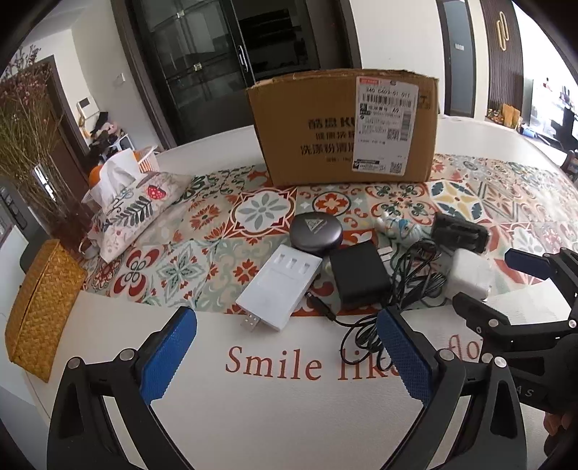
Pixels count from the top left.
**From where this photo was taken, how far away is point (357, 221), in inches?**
Somewhere near 9.8 in.

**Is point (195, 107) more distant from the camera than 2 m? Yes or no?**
No

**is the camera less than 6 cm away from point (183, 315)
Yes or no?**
No

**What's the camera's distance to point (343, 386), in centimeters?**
It's about 14.0 cm away.

